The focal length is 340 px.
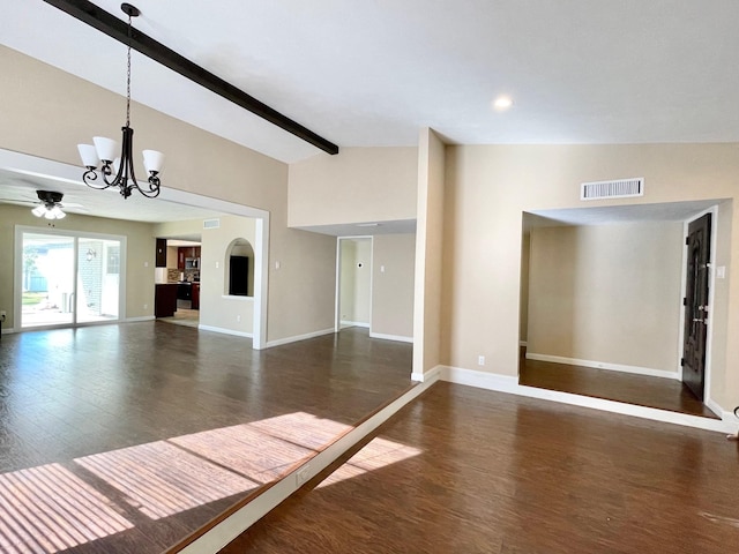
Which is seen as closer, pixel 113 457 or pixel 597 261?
pixel 113 457

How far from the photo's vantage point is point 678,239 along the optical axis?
15.5 ft

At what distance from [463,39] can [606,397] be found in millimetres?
3997

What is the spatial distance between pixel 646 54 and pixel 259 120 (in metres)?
4.11

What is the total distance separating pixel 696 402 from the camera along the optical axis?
3.85 meters

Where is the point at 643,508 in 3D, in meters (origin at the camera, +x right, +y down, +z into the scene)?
(1.77, 1.50, 2.22)

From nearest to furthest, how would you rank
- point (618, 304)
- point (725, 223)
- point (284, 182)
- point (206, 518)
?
point (206, 518), point (725, 223), point (618, 304), point (284, 182)

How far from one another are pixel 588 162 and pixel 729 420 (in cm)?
295

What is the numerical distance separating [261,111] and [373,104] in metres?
1.38

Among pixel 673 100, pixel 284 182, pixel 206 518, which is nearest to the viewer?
pixel 206 518

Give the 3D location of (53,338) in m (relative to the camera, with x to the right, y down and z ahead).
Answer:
(-5.97, 1.17, 6.50)

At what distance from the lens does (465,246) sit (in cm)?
470

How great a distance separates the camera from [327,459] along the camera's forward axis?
2723mm

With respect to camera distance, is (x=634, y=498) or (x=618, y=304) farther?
(x=618, y=304)

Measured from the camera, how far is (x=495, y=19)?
7.06 feet

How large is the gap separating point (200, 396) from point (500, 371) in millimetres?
3599

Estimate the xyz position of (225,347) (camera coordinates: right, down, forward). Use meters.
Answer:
(-2.52, 1.24, 6.02)

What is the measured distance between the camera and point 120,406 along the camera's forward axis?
333 cm

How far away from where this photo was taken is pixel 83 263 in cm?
828

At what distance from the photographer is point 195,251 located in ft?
43.7

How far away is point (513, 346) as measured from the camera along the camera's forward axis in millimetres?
4398

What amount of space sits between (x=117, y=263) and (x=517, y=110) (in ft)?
31.5
